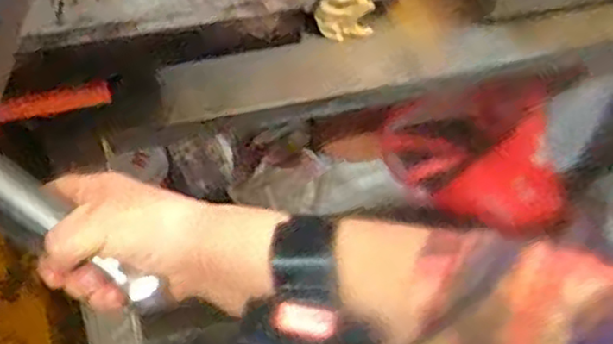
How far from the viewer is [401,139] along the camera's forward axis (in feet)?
4.57

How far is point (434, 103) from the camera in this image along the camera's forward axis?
1330 millimetres

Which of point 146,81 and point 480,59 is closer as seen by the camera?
point 146,81

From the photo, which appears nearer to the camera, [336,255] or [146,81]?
[336,255]

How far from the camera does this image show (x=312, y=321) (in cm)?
34.7

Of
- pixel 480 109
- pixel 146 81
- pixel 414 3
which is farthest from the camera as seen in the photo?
pixel 480 109

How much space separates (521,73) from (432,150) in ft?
0.77

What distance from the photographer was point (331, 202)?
1399 millimetres

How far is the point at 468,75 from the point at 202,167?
0.56 meters

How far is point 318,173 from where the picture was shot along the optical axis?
139.1 centimetres

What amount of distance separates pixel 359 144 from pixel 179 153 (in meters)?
0.38

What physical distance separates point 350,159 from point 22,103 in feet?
2.74

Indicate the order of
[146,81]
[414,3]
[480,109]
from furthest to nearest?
[480,109] → [414,3] → [146,81]

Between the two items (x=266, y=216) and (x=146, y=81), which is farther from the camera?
(x=146, y=81)

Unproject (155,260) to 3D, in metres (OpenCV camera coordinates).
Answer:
(-0.083, 0.049, 0.373)

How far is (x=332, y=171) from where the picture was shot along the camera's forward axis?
138.9 cm

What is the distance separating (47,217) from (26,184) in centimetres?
2.6

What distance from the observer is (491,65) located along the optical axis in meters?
1.24

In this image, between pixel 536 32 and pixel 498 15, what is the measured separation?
7.0 cm

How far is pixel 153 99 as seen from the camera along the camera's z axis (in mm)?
860

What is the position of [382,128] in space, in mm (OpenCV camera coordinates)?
(148, -84, 1398)

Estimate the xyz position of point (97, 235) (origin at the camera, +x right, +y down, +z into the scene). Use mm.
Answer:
(-115, 35, 369)

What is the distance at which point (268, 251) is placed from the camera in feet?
1.22
